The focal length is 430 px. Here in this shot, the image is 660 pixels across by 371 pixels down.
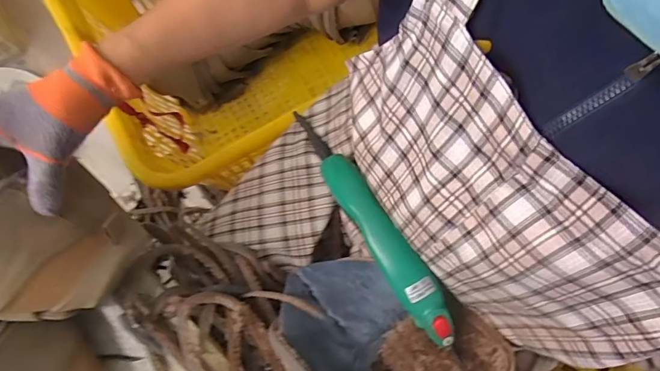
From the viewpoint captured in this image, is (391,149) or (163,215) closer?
(391,149)

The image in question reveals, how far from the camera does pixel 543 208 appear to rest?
24.7 centimetres

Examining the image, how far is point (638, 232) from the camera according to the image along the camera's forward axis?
207mm

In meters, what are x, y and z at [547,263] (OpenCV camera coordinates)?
(0.130, 0.046, 0.254)

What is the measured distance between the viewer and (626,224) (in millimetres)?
210

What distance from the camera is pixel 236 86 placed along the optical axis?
104.6 cm

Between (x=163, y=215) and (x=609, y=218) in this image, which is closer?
(x=609, y=218)

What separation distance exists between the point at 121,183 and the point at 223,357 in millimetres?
728

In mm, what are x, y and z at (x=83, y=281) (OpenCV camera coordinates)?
(-204, 79, 353)

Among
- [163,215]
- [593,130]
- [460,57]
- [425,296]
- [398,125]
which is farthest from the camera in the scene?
[163,215]

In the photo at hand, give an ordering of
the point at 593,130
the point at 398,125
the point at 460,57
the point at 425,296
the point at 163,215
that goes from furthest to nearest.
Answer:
the point at 163,215 → the point at 425,296 → the point at 398,125 → the point at 460,57 → the point at 593,130

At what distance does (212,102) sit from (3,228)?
77.2 centimetres

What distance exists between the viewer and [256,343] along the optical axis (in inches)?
17.24

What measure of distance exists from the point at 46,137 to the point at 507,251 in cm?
35.3

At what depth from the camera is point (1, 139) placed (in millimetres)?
336

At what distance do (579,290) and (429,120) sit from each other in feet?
0.46

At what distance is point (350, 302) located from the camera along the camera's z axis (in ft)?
1.46

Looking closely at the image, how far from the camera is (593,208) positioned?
8.69 inches

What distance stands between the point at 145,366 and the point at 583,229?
41.0cm

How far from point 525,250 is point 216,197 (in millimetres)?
850

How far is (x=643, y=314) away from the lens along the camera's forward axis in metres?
0.24

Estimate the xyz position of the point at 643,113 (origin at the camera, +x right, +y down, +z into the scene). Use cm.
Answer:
(14.4, -3.3, 19.6)

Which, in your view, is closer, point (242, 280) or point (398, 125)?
point (398, 125)
